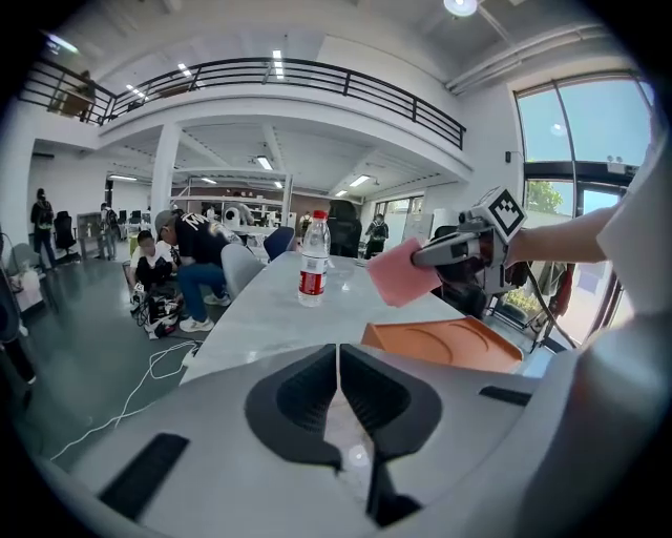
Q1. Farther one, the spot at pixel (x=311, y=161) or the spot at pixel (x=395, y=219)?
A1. The spot at pixel (x=395, y=219).

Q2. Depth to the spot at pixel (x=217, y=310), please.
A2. Around 1.33 m.

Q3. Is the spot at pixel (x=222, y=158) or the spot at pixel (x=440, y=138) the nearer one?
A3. The spot at pixel (x=440, y=138).

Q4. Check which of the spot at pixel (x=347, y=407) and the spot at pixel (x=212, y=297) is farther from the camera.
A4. The spot at pixel (x=212, y=297).

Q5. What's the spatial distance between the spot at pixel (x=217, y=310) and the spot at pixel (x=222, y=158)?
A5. Around 4.52 m.

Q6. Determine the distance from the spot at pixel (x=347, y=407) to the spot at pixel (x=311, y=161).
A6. Around 4.64 m.

